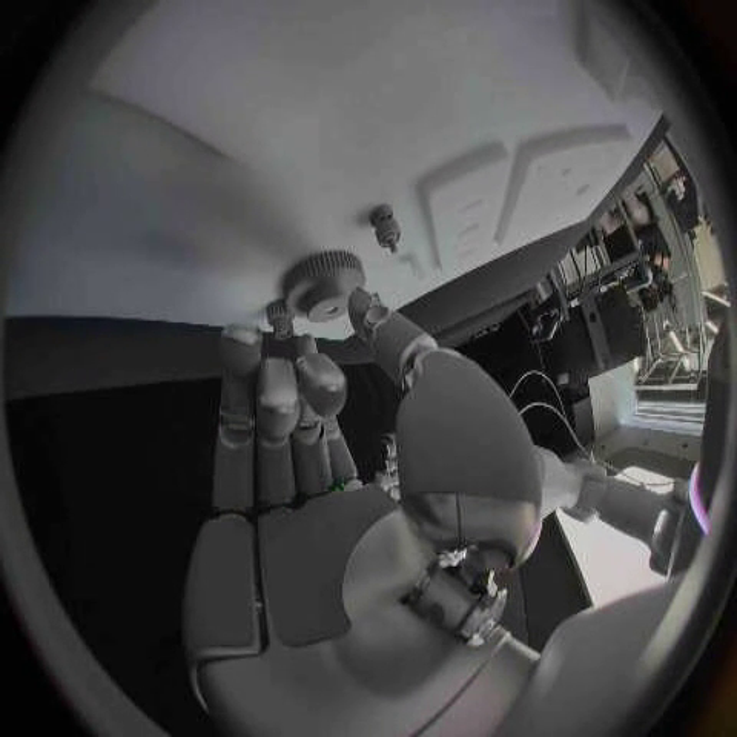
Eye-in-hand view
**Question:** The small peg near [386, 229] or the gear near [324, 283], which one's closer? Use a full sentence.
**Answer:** Of the gear near [324, 283] and the small peg near [386, 229], the camera is closer to the small peg.

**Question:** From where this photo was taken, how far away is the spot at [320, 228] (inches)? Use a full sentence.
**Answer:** Along the camera's viewing axis, the spot at [320, 228] is 3.9 inches out.

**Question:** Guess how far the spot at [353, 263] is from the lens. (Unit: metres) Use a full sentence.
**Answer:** In this image, the depth of the spot at [353, 263] is roughly 0.130 metres.

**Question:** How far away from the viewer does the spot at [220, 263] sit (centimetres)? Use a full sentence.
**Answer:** Looking through the camera, the spot at [220, 263] is about 8.9 centimetres away.

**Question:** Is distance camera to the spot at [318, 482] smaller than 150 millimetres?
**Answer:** Yes.

